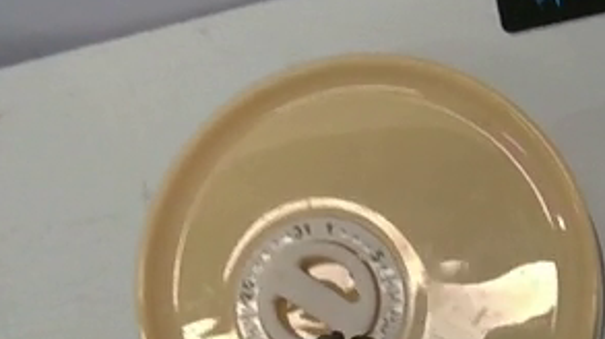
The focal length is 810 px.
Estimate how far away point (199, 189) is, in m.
0.210
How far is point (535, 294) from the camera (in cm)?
19.5
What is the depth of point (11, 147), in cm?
32.6
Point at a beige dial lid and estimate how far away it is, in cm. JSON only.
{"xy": [370, 193], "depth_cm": 20.5}
